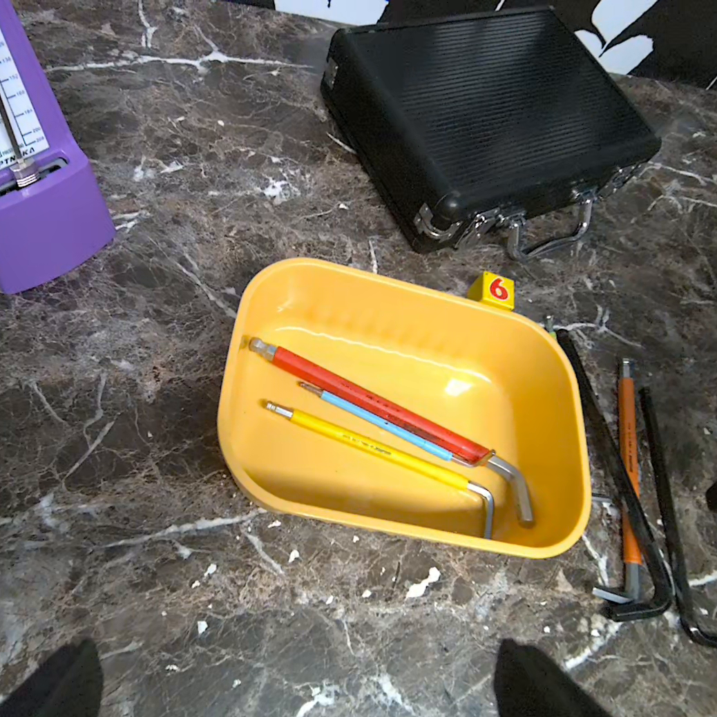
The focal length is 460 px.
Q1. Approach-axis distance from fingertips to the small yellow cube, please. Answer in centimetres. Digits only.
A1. 32.0

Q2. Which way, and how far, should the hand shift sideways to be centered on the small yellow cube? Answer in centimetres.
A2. 15.5 to the right

